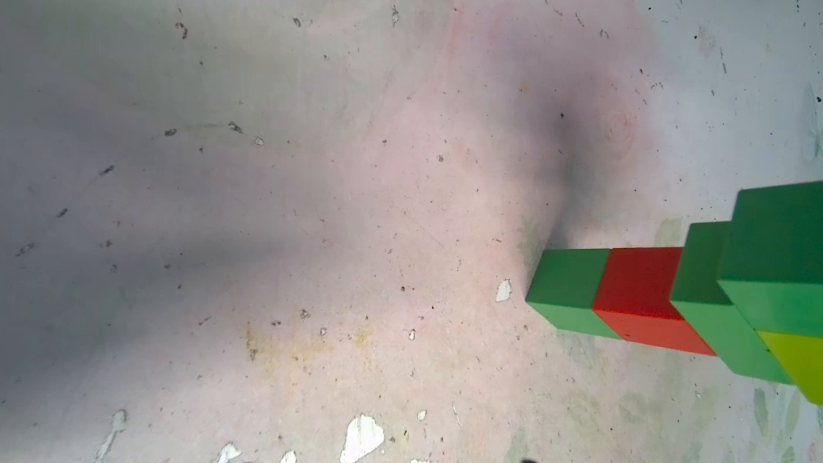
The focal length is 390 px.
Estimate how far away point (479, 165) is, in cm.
19.9
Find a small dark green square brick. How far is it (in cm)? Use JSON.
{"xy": [569, 271], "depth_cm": 20.2}
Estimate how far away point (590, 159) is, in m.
0.244
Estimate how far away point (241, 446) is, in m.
0.143
